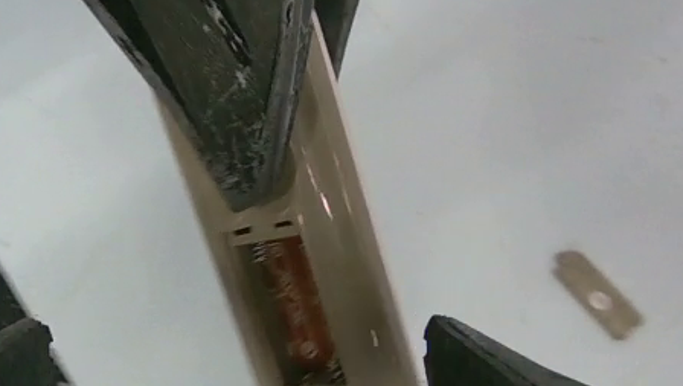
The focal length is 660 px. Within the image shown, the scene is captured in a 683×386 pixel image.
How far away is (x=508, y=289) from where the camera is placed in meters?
0.42

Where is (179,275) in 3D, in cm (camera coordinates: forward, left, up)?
(38.9, 9.9, -5.0)

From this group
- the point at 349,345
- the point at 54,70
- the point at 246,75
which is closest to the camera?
the point at 246,75

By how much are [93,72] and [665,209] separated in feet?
1.27

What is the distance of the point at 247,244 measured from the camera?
0.17m

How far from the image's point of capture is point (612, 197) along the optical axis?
0.46 m

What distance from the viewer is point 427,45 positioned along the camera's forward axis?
0.49 metres

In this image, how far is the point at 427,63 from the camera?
479 mm

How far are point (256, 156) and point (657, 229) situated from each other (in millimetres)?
373

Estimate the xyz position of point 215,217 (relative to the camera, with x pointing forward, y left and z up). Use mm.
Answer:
(169, 33, -6)

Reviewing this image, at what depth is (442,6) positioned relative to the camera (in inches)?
19.75

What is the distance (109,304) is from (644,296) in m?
0.33

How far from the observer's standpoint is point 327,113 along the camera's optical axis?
0.16 meters

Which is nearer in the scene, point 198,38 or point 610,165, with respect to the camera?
point 198,38

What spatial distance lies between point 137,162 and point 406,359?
291 millimetres

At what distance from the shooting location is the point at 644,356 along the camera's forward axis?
41.6 cm

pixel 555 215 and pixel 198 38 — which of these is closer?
pixel 198 38

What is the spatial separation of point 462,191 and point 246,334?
0.29 metres

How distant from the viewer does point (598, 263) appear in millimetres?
436

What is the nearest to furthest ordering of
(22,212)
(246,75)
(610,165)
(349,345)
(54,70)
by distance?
(246,75), (349,345), (22,212), (54,70), (610,165)

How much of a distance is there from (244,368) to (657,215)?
0.28 meters

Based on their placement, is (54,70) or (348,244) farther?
(54,70)

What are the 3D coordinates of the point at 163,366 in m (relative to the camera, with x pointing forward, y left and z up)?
(0.365, 0.103, -0.101)
